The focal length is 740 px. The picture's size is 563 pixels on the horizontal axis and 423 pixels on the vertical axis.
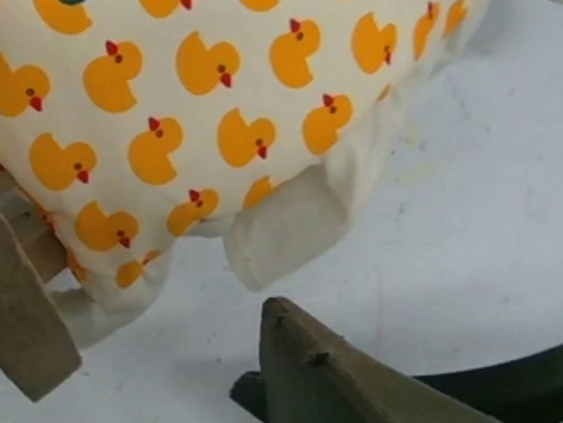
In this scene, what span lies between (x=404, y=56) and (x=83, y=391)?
8.28 inches

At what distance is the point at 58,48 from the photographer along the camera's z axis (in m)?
0.17

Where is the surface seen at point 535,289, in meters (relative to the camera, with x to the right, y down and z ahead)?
(0.141, 0.045, 0.457)

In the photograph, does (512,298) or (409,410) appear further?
(512,298)

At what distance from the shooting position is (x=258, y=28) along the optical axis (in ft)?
0.59

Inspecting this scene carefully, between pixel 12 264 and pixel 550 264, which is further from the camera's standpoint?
pixel 550 264

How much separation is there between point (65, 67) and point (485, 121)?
1.020ft

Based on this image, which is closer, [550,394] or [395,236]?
[550,394]

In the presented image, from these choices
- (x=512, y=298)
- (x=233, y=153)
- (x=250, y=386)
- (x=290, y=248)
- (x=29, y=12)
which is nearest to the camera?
(x=29, y=12)

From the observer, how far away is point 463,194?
42.8 centimetres

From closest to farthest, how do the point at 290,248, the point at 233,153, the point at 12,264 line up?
the point at 12,264, the point at 233,153, the point at 290,248

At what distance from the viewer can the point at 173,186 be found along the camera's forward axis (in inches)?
7.38

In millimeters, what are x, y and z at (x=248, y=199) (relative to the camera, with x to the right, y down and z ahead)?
(-9, -3, 197)

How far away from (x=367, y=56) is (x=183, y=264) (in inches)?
7.02

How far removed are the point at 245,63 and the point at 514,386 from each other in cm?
13.8

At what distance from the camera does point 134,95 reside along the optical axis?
174 millimetres

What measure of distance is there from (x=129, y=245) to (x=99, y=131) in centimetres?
3.4

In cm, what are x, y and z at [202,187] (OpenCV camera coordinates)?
(-2.1, -0.6, 18.9)

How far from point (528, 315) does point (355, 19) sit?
31.1 cm

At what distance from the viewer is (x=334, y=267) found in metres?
0.39

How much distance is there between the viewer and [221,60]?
0.18 m

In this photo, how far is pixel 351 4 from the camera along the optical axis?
188 millimetres

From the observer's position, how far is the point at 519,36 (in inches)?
17.42
